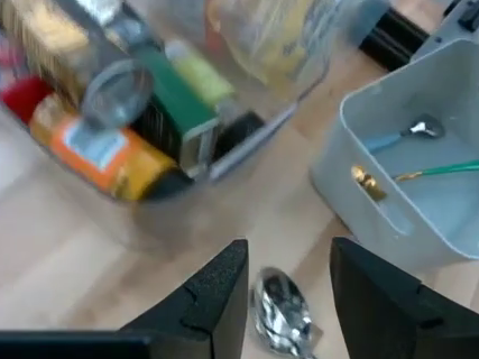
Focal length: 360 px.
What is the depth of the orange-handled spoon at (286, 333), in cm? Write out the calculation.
Physical span ≈ 3.7 cm
Edges: (263, 342), (312, 323)
Span in pixels = √((312 − 263)² + (342 − 323)²) = 53 px
Depth = focal length × physical span ÷ span in pixels = 360 × 3.7 ÷ 53 = 25.1 cm
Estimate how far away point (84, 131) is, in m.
0.226
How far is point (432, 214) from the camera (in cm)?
32.9
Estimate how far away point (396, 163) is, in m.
0.343
